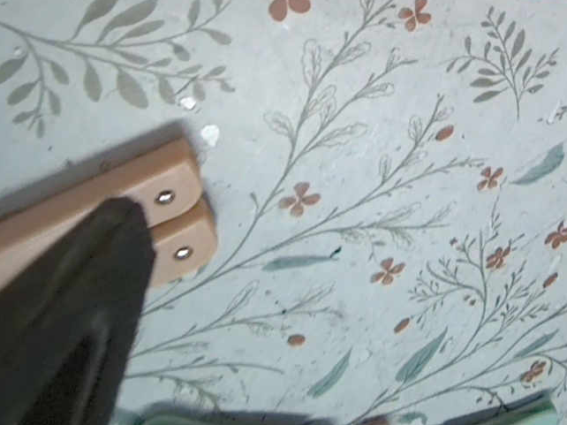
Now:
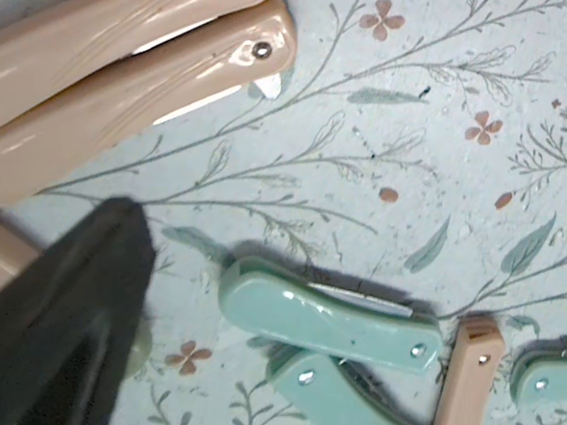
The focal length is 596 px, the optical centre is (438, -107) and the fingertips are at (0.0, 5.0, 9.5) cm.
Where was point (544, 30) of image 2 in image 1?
[447, 185]
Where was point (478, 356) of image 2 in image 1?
out of view
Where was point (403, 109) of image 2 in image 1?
[314, 268]
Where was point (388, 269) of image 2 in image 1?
[292, 400]
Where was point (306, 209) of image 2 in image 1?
[217, 366]
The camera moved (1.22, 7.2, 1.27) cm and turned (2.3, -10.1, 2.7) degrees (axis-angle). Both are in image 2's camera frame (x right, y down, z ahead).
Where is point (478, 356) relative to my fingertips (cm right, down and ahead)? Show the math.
Match in image 1: out of view, so can't triangulate
Depth ≈ 25.1 cm
Right of the camera ≈ 1.7 cm
Down from the camera ≈ 18.3 cm
Offset = (right, down, depth) - fingertips = (1.7, 18.3, 25.1) - (0.0, 5.0, 9.5) = (1.7, 13.3, 15.6) cm
Between the fingers? no
